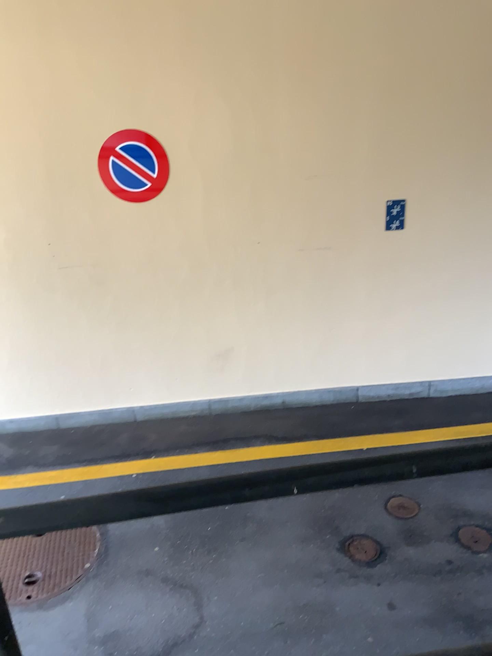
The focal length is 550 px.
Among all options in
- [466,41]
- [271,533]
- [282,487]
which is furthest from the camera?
[466,41]

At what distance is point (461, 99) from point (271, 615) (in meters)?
3.52

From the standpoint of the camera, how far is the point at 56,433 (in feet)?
14.3

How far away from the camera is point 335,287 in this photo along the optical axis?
4309mm

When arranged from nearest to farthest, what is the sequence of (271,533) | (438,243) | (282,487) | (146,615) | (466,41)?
1. (282,487)
2. (146,615)
3. (271,533)
4. (466,41)
5. (438,243)

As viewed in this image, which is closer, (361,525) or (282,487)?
(282,487)

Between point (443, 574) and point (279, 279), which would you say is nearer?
point (443, 574)

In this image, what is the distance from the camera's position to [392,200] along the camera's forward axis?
161 inches

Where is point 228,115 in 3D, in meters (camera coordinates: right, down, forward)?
(-0.12, -1.43, 3.79)

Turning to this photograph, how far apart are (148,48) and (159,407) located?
2.68 meters

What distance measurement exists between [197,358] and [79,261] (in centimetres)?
119

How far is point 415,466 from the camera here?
0.79 metres

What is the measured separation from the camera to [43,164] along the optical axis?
384cm

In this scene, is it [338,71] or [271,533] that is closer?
[271,533]

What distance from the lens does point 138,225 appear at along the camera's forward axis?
4031 millimetres

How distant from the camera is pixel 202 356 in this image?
4.44m

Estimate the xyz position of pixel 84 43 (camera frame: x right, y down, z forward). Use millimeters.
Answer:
(-1050, -1815, 3576)

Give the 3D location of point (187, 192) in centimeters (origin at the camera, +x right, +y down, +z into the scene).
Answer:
(-42, -93, 397)

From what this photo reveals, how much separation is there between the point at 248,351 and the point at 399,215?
1579 millimetres

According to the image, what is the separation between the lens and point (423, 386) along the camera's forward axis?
4.56m

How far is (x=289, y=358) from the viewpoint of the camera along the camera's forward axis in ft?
14.8

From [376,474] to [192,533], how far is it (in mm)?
2774

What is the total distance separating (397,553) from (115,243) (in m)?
2.80
